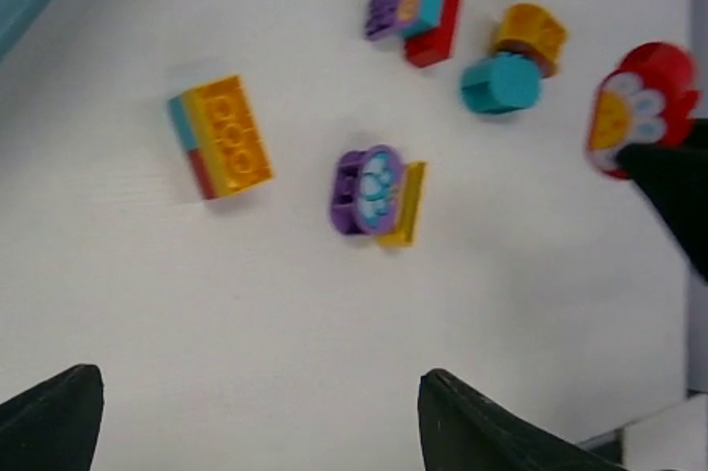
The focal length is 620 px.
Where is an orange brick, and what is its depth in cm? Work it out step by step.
Pixel: (224, 138)
Endpoints: (210, 84), (247, 189)
Apparent size = √((247 − 210)² + (189 − 84)²) = 111 px
Real size ≈ 6.3 cm
Distance = focal length × real size ÷ apparent size = 620 × 6.3 ÷ 111 = 35.2 cm
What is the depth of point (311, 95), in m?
0.429
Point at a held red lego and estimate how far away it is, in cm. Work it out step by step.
Pixel: (646, 100)
Endpoints: (594, 97), (692, 124)
Apparent size = √((692 − 594)² + (124 − 97)²) = 102 px
Real size ≈ 4.9 cm
Distance = focal length × real size ÷ apparent size = 620 × 4.9 ÷ 102 = 29.8 cm
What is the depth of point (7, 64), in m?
0.329
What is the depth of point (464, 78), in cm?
49.9
